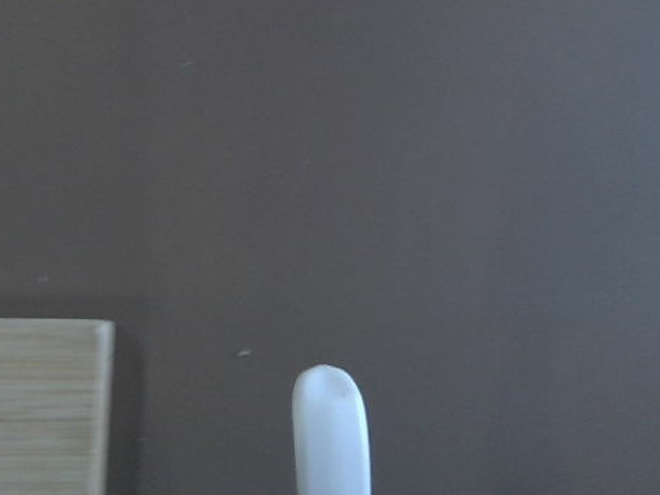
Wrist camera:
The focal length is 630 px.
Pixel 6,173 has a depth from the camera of 22.9 cm.
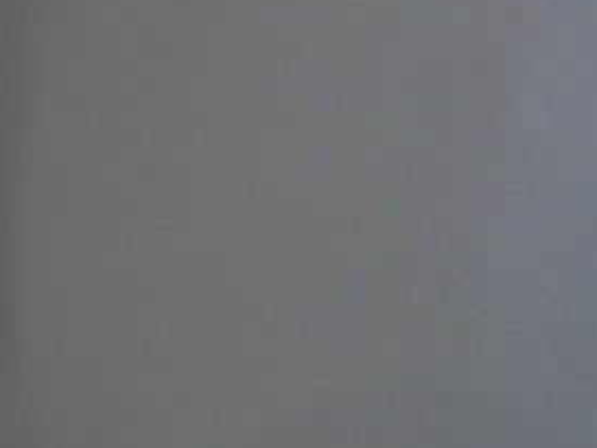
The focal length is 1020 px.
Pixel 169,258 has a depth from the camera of 25.1 cm.
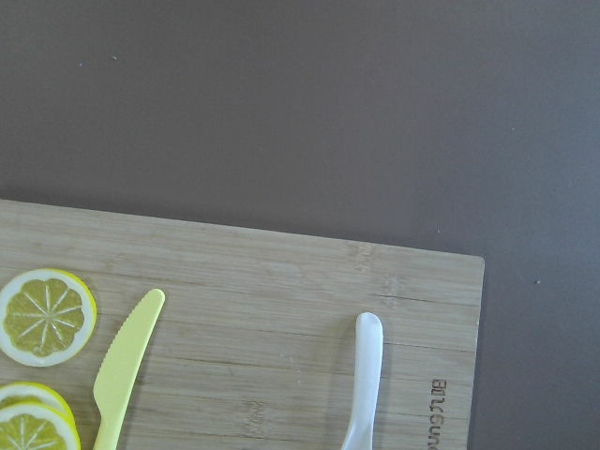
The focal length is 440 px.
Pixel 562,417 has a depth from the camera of 30.7 cm.
